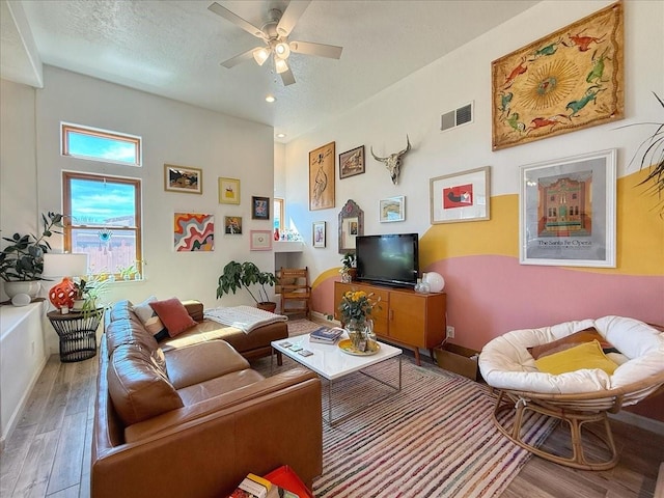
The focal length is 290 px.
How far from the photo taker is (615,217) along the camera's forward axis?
219 cm

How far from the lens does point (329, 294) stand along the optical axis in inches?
193

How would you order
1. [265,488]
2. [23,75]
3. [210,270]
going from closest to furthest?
[265,488] < [23,75] < [210,270]

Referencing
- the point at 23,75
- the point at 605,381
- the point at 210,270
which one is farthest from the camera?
the point at 210,270

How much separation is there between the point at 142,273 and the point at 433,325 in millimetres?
3811

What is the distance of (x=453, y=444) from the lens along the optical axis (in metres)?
1.91

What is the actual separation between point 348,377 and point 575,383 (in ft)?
5.90

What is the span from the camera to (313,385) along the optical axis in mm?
1473

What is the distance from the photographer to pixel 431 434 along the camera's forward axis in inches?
79.1

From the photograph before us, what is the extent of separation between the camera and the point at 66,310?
3168 mm

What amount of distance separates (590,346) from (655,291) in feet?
1.98

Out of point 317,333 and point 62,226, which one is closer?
point 317,333

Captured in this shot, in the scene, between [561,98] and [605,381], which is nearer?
[605,381]

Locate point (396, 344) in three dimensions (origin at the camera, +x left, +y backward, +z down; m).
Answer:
(-0.82, -3.71, 1.21)

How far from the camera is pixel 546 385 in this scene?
171 cm

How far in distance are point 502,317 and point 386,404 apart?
1423 mm

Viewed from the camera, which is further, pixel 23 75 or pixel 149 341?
pixel 23 75

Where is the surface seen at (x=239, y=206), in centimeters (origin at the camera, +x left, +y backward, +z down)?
(154, -487, -70)

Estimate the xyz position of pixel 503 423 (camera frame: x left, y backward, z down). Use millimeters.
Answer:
(-1239, -2117, 1262)

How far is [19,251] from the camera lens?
10.2ft

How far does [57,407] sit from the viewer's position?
7.67 feet

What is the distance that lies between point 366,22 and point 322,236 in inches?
120

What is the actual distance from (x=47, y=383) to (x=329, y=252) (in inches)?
143
